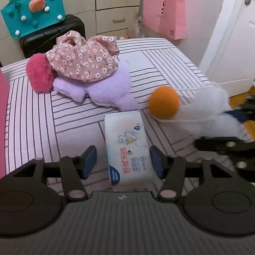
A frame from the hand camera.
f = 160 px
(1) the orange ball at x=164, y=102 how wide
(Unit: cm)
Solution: about 4.0 cm
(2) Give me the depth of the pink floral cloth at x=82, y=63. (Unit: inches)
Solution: about 6.7 in
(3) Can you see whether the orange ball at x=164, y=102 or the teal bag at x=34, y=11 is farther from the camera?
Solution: the teal bag
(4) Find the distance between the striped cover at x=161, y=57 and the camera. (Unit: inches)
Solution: about 11.4 in
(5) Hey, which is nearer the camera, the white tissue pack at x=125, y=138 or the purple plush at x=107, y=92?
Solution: the white tissue pack
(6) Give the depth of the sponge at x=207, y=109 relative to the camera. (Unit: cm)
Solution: about 14.6 cm
